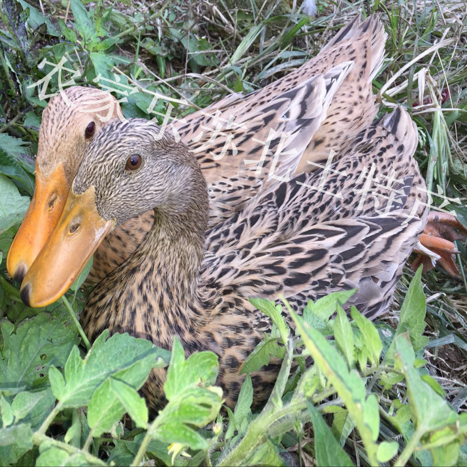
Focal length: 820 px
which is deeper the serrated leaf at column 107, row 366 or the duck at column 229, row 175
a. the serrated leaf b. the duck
b
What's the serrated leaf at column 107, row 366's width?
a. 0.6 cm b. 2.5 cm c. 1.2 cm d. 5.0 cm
b
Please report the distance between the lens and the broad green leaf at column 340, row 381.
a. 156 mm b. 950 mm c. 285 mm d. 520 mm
c
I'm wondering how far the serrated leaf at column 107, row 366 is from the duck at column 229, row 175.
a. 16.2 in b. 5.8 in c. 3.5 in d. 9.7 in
d
